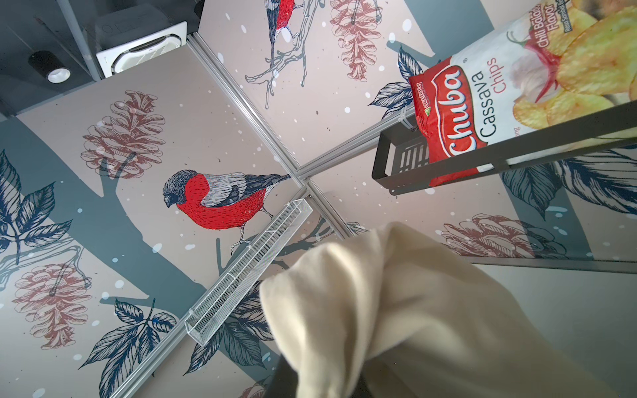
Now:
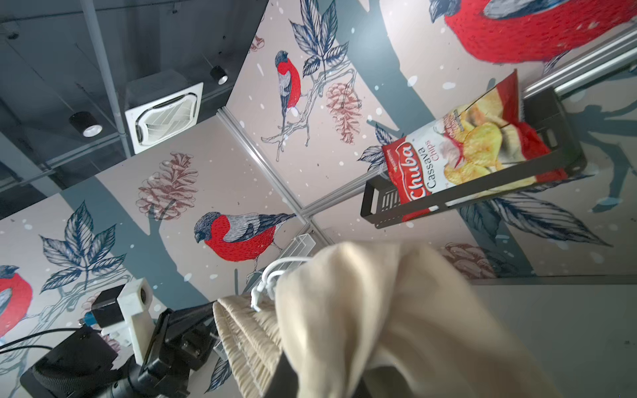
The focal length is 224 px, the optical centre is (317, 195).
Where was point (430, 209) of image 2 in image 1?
[479, 169]
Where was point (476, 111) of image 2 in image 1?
out of view
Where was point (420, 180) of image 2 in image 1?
[468, 125]
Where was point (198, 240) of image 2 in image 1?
[169, 204]
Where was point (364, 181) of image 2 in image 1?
[378, 132]
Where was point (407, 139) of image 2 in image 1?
[454, 61]
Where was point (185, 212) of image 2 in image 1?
[149, 169]
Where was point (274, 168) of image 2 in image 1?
[263, 118]
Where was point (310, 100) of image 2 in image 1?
[308, 15]
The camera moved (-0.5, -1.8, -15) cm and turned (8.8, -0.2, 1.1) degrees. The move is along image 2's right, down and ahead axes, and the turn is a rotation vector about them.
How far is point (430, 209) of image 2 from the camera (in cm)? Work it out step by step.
Match in image 1: (479, 169)
Lens distortion: small
Without the rotation = (479, 169) rotated by (-8.8, 0.2, -1.1) degrees = (479, 200)
Disparity in x = 479 - 430 = 49 px
Pixels from centre = 479 - 317 = 162 px
Depth = (focal length * move right - pixels from centre * move ahead) / disparity = (224 * (-0.5) - 162 * (-15)) / 49 = (-112 - (-2430)) / 49 = 2318 / 49 = 47.3 cm
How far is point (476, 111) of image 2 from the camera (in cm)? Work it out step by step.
Match in image 1: out of view, so can't triangulate
Depth by eye ~ 37.4 cm
